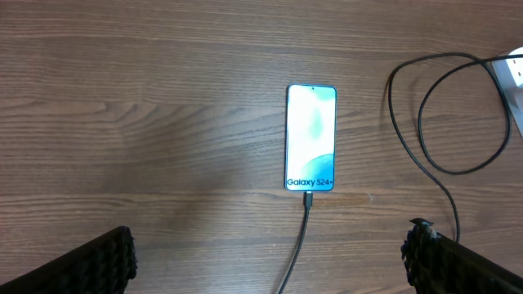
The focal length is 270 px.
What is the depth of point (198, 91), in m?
0.375
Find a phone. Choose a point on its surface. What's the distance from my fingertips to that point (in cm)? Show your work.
Where the fingertips would meet: pixel (259, 241), depth: about 9.5 cm
Phone: pixel (311, 98), depth: about 39.4 cm
Ahead = object depth - fingertip depth = 39.4 - 9.5 = 29.9 cm
Right of the fingertips: about 7.4 cm
Down from the fingertips: about -10.6 cm
Distance = sqrt(ahead^2 + right^2 + down^2) = sqrt(29.9^2 + 7.4^2 + (-10.6)^2) = 32.6 cm
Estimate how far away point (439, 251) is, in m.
0.080
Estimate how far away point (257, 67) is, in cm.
38.8
